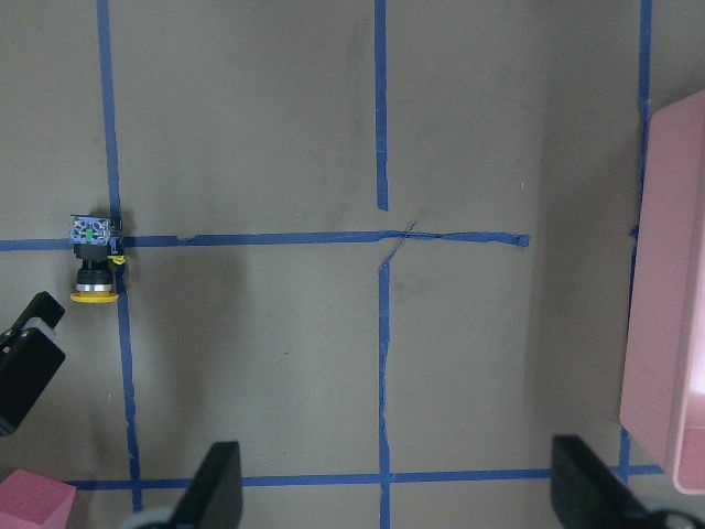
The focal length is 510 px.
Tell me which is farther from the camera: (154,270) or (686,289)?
(154,270)

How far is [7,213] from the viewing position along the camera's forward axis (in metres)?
0.46

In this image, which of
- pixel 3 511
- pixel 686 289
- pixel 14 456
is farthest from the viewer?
pixel 14 456

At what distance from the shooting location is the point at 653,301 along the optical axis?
17.23 inches

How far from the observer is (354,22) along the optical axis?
445 mm

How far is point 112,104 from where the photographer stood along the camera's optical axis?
452 millimetres

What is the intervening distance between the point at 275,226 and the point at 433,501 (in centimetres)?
30.8

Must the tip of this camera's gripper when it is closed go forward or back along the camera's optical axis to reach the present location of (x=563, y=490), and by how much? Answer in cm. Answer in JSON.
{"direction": "back", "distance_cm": 2.3}

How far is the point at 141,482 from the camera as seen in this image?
496 millimetres

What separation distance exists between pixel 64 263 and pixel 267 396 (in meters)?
0.22

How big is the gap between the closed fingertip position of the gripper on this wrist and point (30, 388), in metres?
0.24

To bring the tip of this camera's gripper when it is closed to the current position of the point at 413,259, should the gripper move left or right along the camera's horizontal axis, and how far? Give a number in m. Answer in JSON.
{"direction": "right", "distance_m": 0.043}

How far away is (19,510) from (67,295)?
0.625 ft

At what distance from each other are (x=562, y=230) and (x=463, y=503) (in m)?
0.28

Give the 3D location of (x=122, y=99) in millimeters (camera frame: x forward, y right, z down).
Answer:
(451, -204, -147)

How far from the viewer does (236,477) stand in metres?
0.14

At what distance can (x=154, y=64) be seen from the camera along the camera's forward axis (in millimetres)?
448

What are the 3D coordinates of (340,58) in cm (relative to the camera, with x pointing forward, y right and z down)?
(44.9, -1.1, -18.2)

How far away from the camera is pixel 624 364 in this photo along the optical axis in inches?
19.16

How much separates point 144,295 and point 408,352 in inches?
9.87

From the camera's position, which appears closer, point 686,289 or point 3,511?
point 686,289

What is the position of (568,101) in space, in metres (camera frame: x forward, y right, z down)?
(0.456, 0.192, -0.147)

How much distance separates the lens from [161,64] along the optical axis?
1.469ft

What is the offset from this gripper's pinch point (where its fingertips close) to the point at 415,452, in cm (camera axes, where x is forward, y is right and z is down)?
(33.5, 4.8, 12.2)

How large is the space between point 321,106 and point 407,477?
360 mm

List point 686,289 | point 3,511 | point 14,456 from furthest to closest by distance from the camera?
point 14,456
point 3,511
point 686,289

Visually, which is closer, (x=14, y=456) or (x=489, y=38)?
(x=489, y=38)
